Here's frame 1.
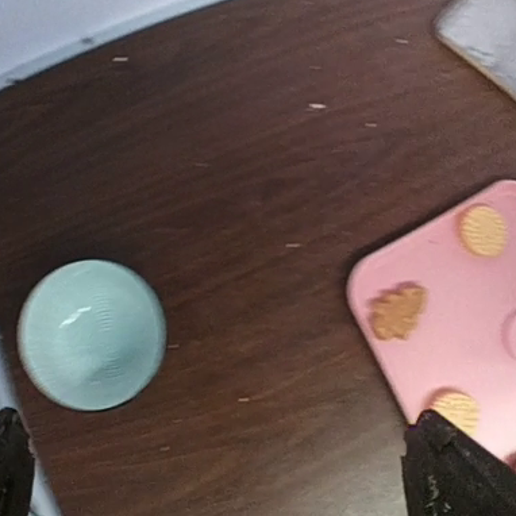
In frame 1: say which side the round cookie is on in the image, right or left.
right
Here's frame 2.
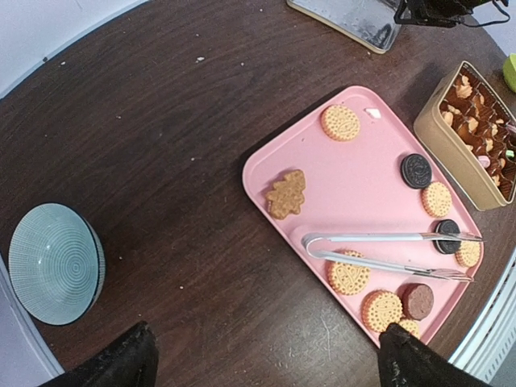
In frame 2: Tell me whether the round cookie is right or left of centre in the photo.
right
